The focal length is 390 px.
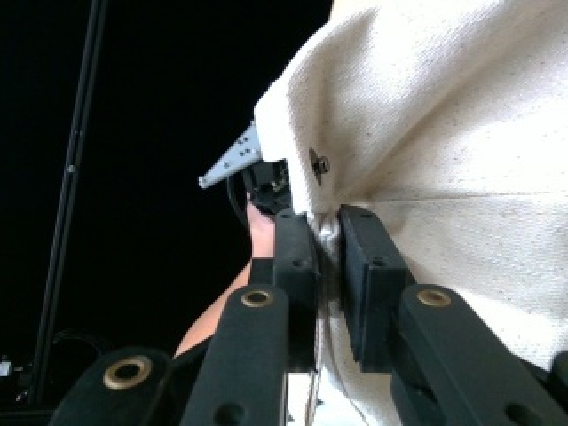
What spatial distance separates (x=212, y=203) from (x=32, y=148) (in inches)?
21.64

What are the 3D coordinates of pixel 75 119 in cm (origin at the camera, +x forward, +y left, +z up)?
(113.8, 61.3, 27.5)

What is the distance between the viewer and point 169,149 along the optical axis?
4.134 ft

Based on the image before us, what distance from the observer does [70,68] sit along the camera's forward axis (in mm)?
1110

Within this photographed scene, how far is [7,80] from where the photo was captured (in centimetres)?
105.6

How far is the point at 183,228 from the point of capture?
1324 millimetres

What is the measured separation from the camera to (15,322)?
1.179 meters

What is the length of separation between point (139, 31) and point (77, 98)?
0.275m

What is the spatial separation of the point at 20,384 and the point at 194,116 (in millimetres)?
1014

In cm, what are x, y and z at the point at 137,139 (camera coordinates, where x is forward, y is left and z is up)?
(121.8, 46.0, 23.2)

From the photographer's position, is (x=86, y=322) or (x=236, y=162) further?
(x=86, y=322)

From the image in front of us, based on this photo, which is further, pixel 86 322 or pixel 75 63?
pixel 86 322

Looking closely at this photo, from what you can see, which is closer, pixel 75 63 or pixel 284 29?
pixel 75 63

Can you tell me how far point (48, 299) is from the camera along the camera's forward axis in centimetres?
119.4

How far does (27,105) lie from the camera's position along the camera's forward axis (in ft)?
3.563

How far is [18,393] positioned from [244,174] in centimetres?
129.0

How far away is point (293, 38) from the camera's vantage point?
52.93 inches

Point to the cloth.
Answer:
(489, 178)
